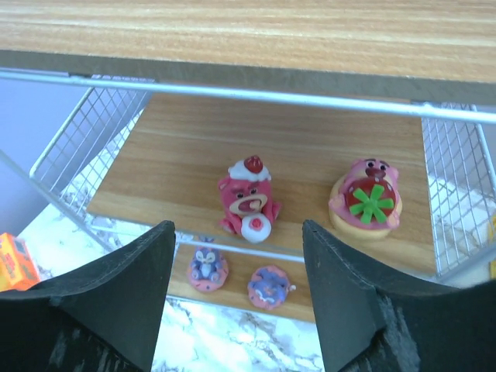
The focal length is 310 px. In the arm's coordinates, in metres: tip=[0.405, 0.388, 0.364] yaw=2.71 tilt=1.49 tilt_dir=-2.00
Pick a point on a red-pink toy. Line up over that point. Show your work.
Red-pink toy: at (245, 190)
Spot straight below the gripper: (264, 341)
Offset right in the picture ~ 0.001 m
Offset up in the picture ~ 0.049 m
Picture right, in the arm's axes = (cos(yaw), sin(yaw)) = (cos(2.71), sin(2.71)) = (-0.908, 0.418)
Picture up, in the arm's axes = (-sin(yaw), cos(yaw)) = (-0.418, -0.908)
Move = offset right * picture right + offset up * picture up = 0.001 * (-0.908, 0.418) + 0.049 * (-0.418, -0.908) = (-0.021, -0.044) m
Goal = tip + move = (0.405, 0.388) + (-0.021, -0.044) = (0.384, 0.344) m
Length of the move = sqrt((-0.021)**2 + (-0.044)**2) = 0.049 m
Lined up before the move (within 0.02 m)? 0.049 >= 0.02, so no
